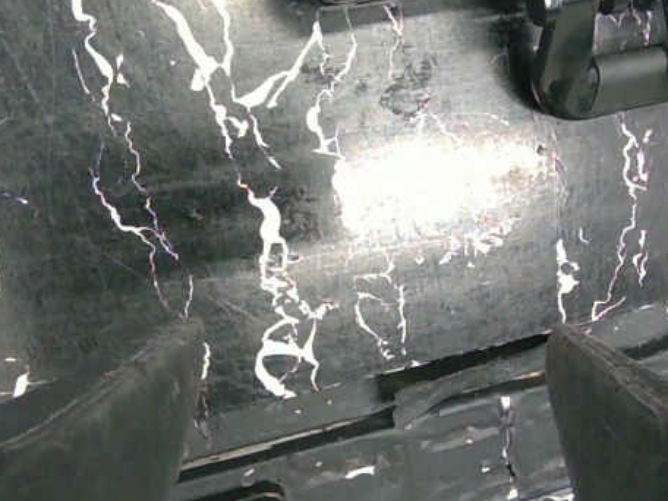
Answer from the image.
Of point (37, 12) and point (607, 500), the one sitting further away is point (37, 12).
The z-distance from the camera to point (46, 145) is 23.5 cm.
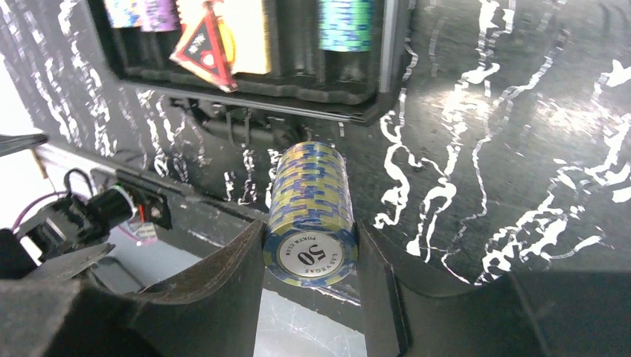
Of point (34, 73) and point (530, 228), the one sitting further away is point (34, 73).
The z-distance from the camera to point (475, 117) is 24.4 cm.
